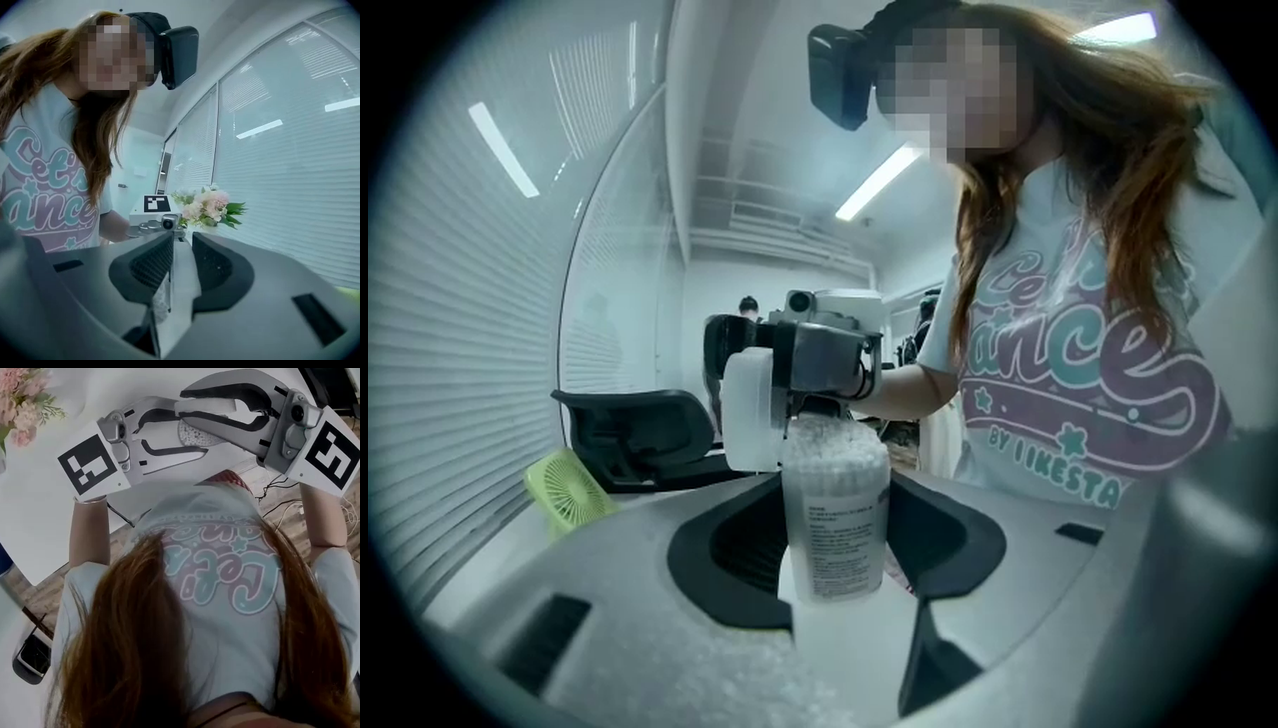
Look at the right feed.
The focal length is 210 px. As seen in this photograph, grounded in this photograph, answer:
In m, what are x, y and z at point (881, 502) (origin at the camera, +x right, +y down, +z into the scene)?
(0.023, 0.061, 0.085)

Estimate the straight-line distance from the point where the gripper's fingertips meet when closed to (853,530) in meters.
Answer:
0.04

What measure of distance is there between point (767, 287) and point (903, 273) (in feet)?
6.64

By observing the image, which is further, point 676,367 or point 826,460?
point 676,367

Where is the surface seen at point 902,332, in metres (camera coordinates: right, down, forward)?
(1.166, -0.530, 3.258)

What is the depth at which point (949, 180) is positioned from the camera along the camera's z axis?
6.044 ft

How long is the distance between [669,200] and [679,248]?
0.72 meters

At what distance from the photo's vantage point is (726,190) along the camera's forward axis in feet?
6.75

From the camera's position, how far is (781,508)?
87 mm

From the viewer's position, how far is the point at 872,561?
8.3 centimetres

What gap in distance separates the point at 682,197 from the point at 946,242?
2.94 m

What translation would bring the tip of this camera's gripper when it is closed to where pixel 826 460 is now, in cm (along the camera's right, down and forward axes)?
(-0.8, -1.5, -2.9)

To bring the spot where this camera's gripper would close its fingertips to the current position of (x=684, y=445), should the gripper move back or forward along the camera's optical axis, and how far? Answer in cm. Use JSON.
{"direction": "forward", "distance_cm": 24.6}

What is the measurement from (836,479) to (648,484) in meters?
0.47

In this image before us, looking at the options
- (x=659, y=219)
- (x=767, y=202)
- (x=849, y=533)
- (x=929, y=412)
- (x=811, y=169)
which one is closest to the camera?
(x=849, y=533)

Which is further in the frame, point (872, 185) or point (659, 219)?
point (872, 185)

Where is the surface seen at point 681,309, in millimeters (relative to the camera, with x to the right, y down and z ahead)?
(-1741, -674, 2237)

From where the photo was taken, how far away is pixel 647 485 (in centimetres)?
31.7

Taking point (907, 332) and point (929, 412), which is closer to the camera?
point (929, 412)

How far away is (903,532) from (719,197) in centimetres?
332.3

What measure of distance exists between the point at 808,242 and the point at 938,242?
5.762ft

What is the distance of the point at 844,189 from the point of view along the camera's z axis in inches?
88.90

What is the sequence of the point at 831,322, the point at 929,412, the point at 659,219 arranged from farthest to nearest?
the point at 659,219 → the point at 929,412 → the point at 831,322

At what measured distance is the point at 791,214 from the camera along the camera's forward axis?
2.32 meters

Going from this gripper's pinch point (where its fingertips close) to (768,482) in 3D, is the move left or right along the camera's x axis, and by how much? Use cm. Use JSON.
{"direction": "left", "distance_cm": 3.5}

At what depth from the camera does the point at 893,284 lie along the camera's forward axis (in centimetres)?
322.6

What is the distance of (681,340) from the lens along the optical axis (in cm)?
225.1
